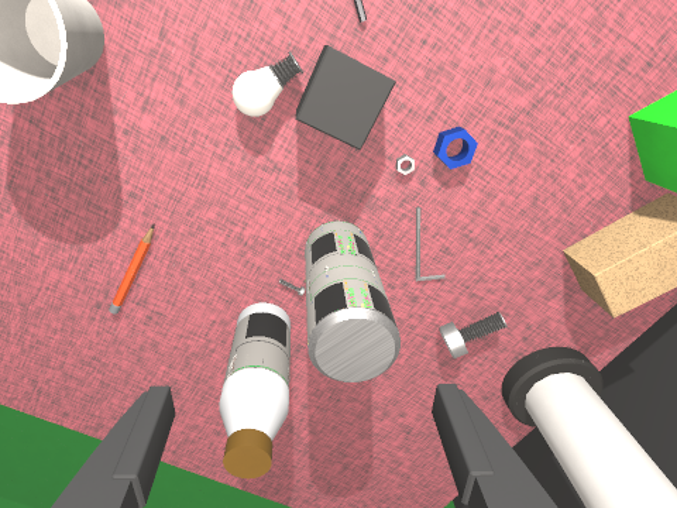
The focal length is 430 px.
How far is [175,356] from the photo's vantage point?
1.303 feet

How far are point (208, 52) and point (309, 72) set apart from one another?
7.0cm

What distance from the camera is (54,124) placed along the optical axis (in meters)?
0.297

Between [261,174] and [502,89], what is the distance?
18.6cm

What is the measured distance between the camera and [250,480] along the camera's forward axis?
48.3 cm

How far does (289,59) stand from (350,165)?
0.292 ft

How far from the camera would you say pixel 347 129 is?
0.272m

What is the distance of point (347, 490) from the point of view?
502 mm

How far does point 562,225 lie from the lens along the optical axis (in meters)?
0.369

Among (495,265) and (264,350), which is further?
(495,265)

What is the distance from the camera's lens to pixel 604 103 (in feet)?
1.073

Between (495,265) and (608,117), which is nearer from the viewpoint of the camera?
(608,117)

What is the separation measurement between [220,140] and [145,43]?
7.9 cm

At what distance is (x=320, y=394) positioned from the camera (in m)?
0.432

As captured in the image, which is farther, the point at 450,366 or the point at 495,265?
the point at 450,366

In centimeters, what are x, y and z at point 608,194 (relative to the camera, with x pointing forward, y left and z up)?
(36.0, -21.6, 4.8)

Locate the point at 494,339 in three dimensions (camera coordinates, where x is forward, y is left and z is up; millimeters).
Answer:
(418, -147, -81)
